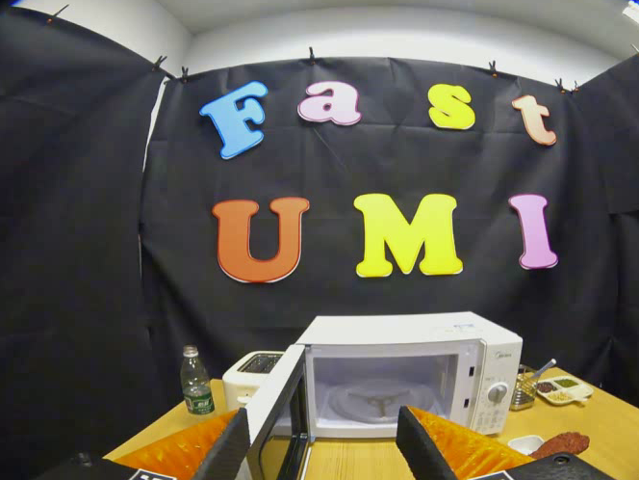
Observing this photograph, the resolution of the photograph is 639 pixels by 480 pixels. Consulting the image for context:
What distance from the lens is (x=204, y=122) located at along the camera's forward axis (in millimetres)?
984

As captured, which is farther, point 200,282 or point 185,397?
point 200,282

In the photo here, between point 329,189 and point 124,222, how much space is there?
0.641m

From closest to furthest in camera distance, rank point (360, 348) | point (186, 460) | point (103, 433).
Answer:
point (186, 460) < point (360, 348) < point (103, 433)

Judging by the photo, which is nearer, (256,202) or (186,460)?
(186,460)

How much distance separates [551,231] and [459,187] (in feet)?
1.212

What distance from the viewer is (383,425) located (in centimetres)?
47.9

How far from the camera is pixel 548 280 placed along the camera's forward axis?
79.2 centimetres

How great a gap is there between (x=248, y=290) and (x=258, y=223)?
0.230m

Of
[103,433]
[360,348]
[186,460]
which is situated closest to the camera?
[186,460]

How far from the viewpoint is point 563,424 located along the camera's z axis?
36.7 cm

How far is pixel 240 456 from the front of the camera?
0.343ft

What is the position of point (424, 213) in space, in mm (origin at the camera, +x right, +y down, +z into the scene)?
(317, -97, 893)

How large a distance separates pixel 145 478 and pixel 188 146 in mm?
1088

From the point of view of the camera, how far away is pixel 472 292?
0.818 metres

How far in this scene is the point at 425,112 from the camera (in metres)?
0.951

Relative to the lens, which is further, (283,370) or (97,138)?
(97,138)

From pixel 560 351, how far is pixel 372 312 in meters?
0.705

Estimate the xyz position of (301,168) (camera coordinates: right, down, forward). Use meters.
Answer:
(-0.057, -0.259, 0.949)

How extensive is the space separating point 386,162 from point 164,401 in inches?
45.10

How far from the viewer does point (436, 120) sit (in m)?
0.948

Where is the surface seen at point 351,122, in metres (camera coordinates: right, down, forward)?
(0.103, -0.449, 0.964)

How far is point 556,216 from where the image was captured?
82.1 centimetres
